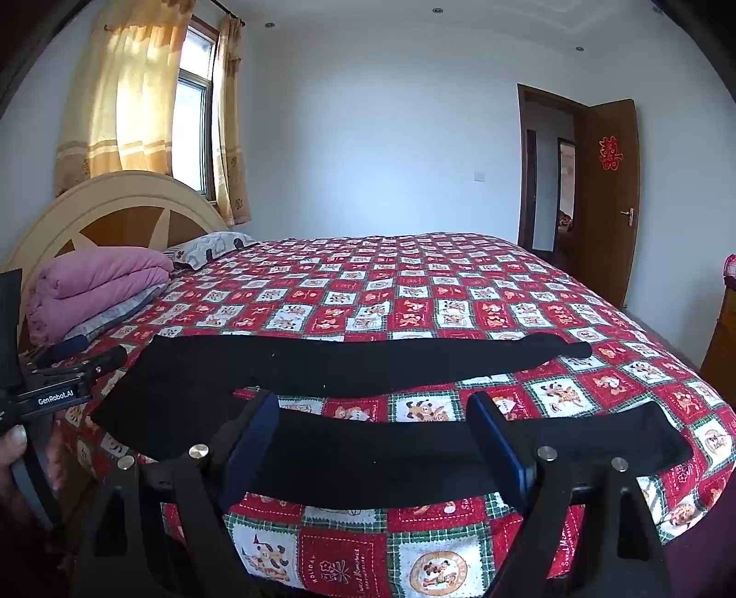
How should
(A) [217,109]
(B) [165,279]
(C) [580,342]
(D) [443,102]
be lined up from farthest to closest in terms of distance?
(D) [443,102], (A) [217,109], (B) [165,279], (C) [580,342]

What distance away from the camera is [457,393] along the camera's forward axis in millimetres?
346

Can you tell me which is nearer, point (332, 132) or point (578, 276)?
point (332, 132)

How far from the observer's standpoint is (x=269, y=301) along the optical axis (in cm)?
69.3

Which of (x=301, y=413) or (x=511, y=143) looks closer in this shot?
(x=301, y=413)

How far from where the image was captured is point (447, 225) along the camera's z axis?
2.415m

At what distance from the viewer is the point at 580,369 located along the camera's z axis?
0.339 m

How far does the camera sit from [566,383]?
31.6cm

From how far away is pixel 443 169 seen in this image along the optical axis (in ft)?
7.227

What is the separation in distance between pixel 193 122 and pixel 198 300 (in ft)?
5.466

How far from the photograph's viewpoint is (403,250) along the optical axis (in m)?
1.226

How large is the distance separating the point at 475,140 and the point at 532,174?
1950 millimetres

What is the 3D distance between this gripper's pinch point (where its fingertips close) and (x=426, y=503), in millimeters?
170

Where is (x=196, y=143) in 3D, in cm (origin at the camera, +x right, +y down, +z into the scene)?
(-126.2, -123.8, 145.2)

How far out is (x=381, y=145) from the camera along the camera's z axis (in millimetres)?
2141

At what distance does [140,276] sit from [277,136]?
2.067m

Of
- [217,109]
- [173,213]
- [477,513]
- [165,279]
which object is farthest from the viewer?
[217,109]

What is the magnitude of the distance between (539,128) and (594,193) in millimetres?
2014

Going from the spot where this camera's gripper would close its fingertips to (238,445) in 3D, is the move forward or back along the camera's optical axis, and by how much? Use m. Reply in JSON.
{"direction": "back", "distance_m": 0.053}

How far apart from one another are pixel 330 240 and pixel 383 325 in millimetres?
1107

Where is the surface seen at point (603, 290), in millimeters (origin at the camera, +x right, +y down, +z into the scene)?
(2209, -250, 2022)

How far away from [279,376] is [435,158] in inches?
94.56

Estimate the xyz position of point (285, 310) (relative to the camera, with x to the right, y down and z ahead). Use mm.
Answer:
(-204, -14, 645)

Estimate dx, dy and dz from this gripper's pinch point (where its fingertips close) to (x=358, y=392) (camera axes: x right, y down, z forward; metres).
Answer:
(-0.019, 0.066, 0.243)

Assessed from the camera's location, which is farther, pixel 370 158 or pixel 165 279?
pixel 370 158

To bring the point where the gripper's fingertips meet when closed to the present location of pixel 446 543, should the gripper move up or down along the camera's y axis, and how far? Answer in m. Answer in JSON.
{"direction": "down", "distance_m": 0.157}

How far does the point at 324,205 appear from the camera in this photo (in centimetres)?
238.7
